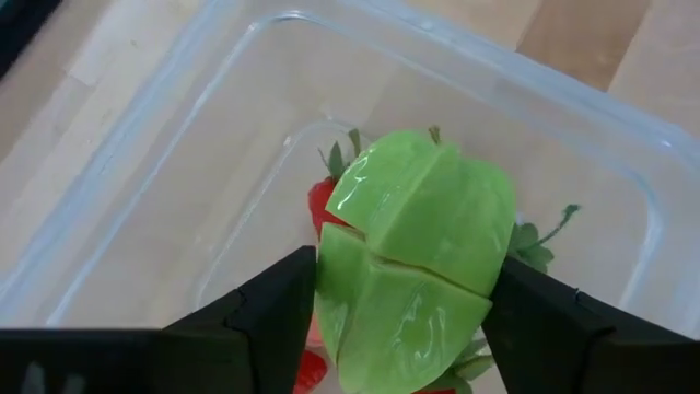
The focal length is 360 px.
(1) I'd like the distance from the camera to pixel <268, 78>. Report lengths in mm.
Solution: 191 millimetres
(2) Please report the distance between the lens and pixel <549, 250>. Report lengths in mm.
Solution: 165 millimetres
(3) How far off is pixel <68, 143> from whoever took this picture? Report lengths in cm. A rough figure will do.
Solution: 19 centimetres
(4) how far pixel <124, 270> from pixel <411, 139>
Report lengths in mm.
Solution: 156 millimetres
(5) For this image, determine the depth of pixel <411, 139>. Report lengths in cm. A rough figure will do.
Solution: 10 centimetres
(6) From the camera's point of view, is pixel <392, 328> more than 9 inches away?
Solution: no
